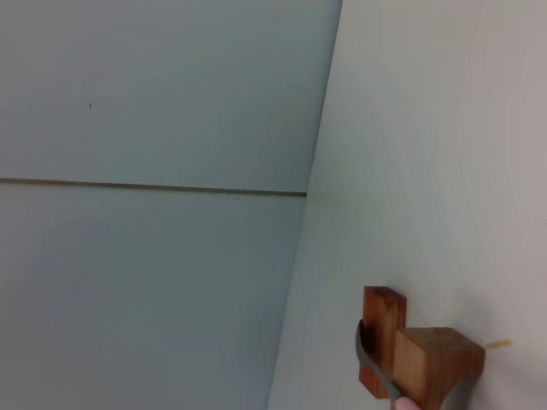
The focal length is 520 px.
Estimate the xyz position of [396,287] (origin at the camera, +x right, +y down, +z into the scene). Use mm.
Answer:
(74, 52, 330)

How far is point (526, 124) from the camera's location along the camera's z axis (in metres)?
0.221

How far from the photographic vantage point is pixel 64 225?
511mm

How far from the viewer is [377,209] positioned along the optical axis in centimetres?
36.7

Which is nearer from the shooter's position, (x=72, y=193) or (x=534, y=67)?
(x=534, y=67)

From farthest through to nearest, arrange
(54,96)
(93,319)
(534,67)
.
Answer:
(93,319) → (54,96) → (534,67)

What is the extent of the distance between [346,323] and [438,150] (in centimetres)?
18.1

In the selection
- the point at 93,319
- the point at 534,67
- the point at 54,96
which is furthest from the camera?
the point at 93,319

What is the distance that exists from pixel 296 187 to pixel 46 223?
248mm

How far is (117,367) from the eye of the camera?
590mm

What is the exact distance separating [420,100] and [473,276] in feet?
0.383

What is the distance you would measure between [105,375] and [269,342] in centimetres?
18.9

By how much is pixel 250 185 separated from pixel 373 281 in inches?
8.02

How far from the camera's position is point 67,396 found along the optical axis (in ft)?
1.947

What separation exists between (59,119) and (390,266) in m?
0.327

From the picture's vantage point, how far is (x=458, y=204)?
26.6 centimetres

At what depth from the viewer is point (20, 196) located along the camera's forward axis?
493 millimetres

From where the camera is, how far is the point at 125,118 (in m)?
0.485

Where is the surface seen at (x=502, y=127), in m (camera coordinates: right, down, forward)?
(0.101, -0.036, 0.236)

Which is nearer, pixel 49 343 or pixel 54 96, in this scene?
pixel 54 96

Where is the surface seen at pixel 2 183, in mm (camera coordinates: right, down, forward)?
(-256, -21, 485)

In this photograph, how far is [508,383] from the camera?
0.221 metres

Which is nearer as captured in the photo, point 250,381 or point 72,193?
point 72,193
